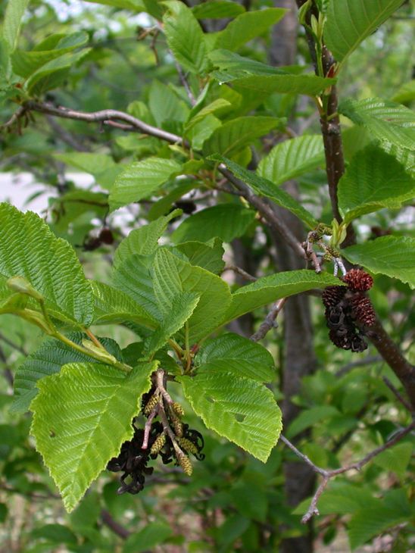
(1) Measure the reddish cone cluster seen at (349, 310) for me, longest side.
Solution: 1.5 inches
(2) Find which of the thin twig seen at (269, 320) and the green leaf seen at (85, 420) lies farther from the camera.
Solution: the thin twig
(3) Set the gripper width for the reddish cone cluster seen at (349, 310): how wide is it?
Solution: 0.9 inches
